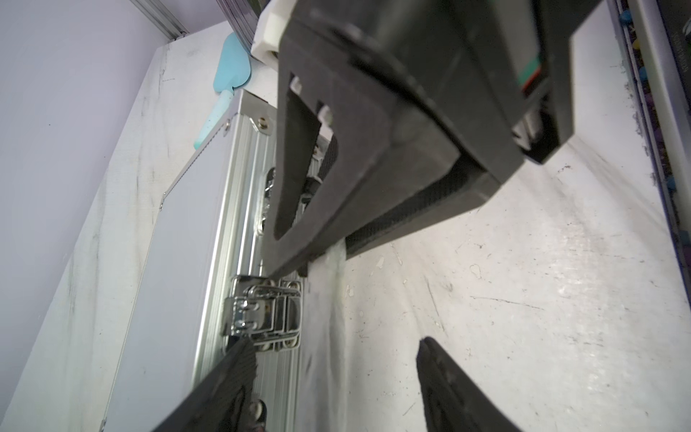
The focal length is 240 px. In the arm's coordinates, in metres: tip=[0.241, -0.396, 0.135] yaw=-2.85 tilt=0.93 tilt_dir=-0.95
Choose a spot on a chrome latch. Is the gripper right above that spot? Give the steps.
Chrome latch: pixel (262, 312)
Where the gripper would land: (341, 350)
Error right in the image ≈ -0.031 m
Error up in the image ≈ 0.014 m
Image right, in the arm's axes = (cos(yaw), sin(yaw)) = (cos(-2.85), sin(-2.85)) = (-0.958, -0.287)
Image up, in the arm's axes = (-sin(yaw), cos(yaw)) = (0.287, -0.958)
Move = error right × image right + error up × image up = -0.031 × (-0.958, -0.287) + 0.014 × (0.287, -0.958) = (0.034, -0.005) m
Target = tip + move = (0.241, -0.396) + (0.034, -0.005) = (0.275, -0.401) m
Distance to move = √(0.034² + (-0.005)²) = 0.034 m
Lined up (within 0.02 m)? 0.034 ≥ 0.02, so no
